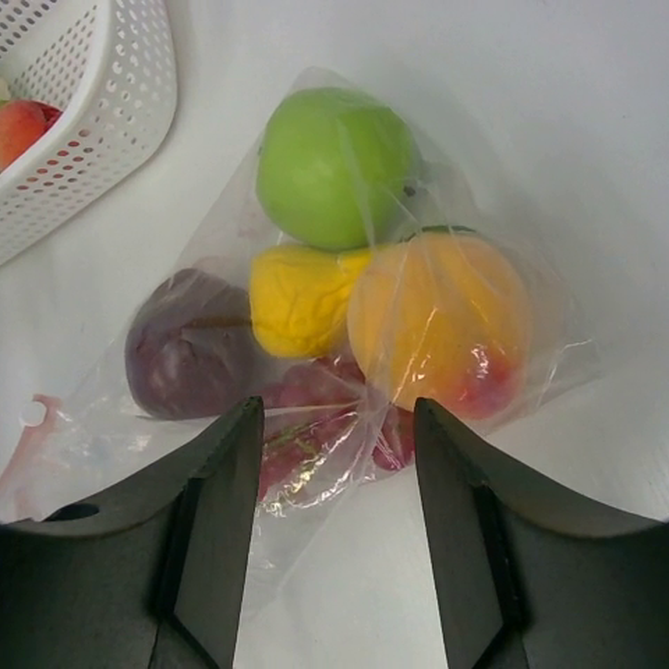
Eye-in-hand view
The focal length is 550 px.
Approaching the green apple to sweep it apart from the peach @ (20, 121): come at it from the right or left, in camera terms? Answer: Left.
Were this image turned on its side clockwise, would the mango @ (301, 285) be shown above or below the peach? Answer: Below.
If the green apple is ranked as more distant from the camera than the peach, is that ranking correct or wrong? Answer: Wrong.
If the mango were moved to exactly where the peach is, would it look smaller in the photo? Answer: Yes.
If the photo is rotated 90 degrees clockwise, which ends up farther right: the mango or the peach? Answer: The peach.
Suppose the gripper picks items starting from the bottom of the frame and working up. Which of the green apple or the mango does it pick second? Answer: The green apple.
